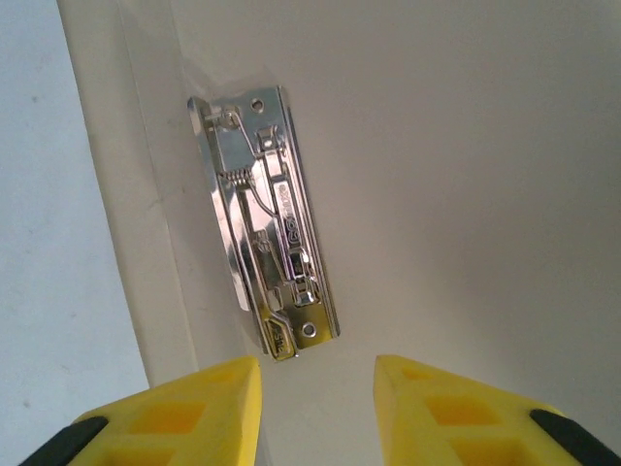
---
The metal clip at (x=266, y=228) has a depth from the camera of fourteen centimetres.
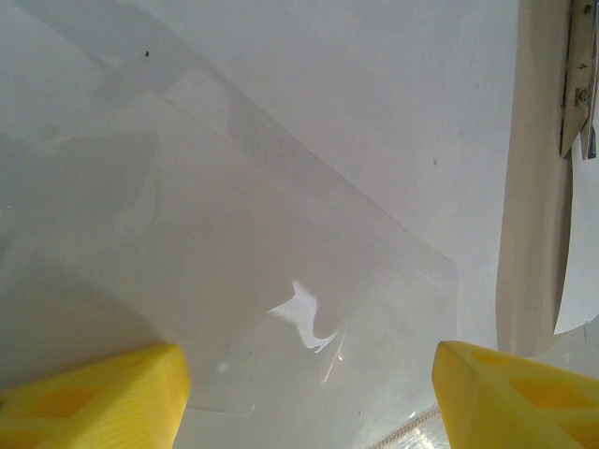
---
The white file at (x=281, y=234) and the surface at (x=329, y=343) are four centimetres apart.
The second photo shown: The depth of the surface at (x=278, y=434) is eleven centimetres.
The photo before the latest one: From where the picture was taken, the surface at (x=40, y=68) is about fifteen centimetres away.
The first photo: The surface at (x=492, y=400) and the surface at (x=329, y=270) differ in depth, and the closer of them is the surface at (x=492, y=400).
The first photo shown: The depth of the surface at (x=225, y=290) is fifteen centimetres.
